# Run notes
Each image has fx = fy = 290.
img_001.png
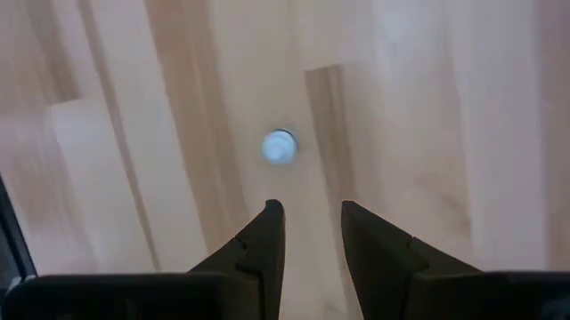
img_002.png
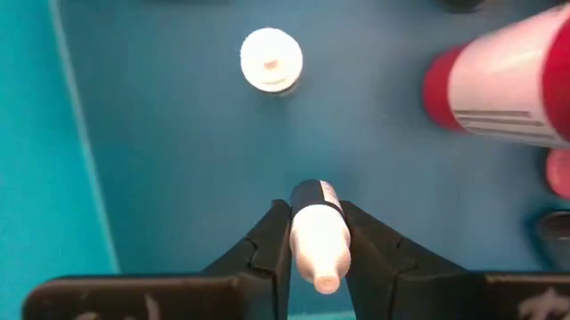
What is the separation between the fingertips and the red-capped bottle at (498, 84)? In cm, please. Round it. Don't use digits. Seven centimetres.
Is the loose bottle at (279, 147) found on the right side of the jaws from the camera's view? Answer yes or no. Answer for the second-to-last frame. No.
